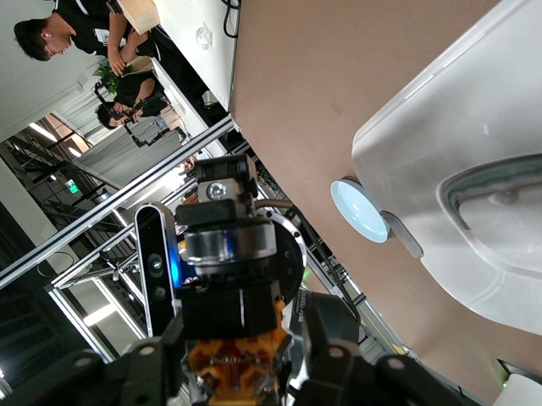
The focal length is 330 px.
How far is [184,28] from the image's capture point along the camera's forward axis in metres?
1.025

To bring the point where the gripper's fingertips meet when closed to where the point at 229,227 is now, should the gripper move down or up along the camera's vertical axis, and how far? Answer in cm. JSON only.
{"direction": "up", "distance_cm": 4.9}

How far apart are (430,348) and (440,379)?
0.223 metres

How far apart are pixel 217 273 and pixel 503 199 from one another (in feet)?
0.632

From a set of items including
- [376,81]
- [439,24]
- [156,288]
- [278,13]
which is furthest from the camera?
[278,13]

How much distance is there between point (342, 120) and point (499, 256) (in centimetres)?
42.1

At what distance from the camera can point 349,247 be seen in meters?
1.067

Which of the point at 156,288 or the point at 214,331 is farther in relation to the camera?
the point at 156,288

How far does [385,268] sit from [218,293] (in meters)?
0.860

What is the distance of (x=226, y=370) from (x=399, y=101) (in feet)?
0.700

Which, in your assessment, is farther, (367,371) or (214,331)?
(214,331)

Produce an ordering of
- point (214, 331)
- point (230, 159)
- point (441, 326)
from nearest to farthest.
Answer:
1. point (214, 331)
2. point (230, 159)
3. point (441, 326)

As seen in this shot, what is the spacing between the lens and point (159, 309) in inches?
8.79

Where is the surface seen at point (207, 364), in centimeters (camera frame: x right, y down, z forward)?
(-2.8, 6.9, 14.1)

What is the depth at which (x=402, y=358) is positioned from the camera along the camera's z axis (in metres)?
0.108

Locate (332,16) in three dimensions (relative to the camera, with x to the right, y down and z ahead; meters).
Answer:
(0.085, -0.270, 0.466)

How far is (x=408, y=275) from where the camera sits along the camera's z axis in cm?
81.9

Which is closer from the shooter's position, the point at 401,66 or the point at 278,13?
the point at 401,66

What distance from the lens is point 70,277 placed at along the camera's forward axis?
173.9cm

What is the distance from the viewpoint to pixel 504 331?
0.621m

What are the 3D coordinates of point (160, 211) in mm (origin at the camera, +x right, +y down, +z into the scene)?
(-82, 5, 237)

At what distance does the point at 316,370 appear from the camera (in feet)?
0.340

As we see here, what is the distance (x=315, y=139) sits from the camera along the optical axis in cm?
77.2

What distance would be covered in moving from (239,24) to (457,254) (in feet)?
2.137

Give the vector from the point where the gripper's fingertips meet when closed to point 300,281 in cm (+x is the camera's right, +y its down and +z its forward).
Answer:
(3.0, -0.6, 6.7)

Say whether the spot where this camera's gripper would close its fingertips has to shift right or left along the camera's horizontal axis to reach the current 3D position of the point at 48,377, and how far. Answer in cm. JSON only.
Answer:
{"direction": "left", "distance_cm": 5.9}

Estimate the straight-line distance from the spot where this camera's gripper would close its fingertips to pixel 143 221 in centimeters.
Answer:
12.1
